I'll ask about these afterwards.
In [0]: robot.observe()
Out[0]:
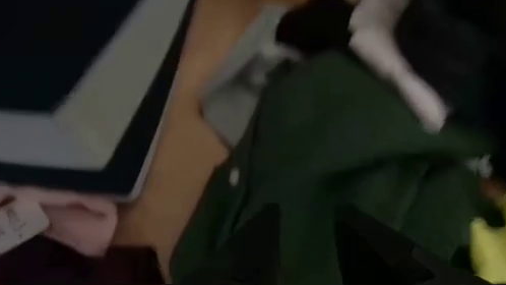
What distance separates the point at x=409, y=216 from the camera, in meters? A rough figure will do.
around 0.19 m
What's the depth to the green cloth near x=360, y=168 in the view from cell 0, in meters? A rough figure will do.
around 0.21 m
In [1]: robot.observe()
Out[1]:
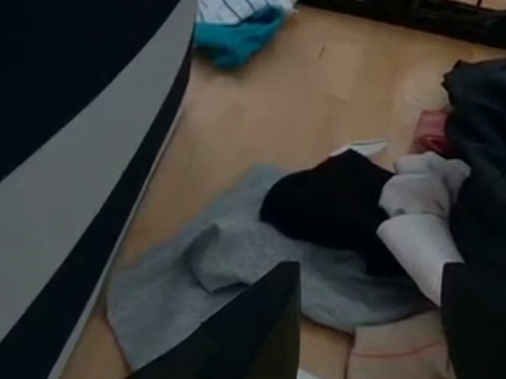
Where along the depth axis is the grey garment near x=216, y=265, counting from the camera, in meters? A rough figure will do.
around 0.30 m
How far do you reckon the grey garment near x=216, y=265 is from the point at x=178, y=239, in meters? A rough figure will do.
around 0.03 m
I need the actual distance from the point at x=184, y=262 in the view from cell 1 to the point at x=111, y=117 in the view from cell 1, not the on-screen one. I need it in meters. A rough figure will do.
around 0.12 m
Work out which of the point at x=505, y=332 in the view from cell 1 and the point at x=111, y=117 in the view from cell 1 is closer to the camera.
the point at x=505, y=332 in the view from cell 1
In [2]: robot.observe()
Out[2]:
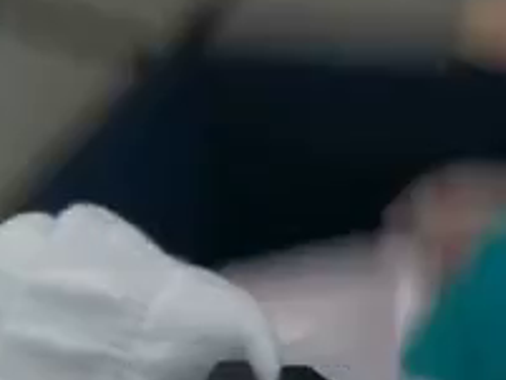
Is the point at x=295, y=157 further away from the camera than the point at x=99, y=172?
yes
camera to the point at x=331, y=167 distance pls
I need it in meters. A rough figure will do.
around 0.39 m
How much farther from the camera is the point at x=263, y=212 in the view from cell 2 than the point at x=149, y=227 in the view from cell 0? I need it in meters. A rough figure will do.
0.15 m
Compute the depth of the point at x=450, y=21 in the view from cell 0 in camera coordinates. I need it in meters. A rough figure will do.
around 0.27 m
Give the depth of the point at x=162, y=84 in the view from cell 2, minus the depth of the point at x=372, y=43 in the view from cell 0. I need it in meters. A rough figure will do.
0.05 m
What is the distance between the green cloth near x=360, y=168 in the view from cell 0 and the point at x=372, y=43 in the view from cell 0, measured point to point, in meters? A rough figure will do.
around 0.13 m
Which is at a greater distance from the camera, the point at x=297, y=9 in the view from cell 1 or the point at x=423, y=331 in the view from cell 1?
the point at x=297, y=9 in the view from cell 1
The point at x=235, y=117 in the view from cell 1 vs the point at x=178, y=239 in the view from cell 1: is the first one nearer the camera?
no
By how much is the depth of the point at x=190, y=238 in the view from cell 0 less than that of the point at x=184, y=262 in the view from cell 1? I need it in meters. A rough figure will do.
0.08 m
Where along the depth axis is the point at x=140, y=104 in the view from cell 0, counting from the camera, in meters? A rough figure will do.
around 0.21 m
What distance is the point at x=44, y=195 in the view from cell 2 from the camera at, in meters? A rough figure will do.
around 0.27 m
